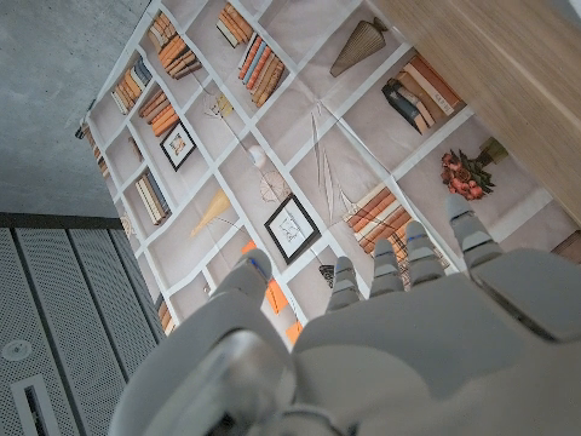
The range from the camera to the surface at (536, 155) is 36.3 cm.
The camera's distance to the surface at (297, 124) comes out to 60.0 cm.
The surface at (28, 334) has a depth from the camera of 114.0 cm.
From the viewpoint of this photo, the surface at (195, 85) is 77.2 cm away.
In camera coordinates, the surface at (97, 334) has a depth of 129.2 cm.
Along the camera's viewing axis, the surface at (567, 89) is 25.1 cm out.
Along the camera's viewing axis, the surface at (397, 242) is 47.5 cm out.
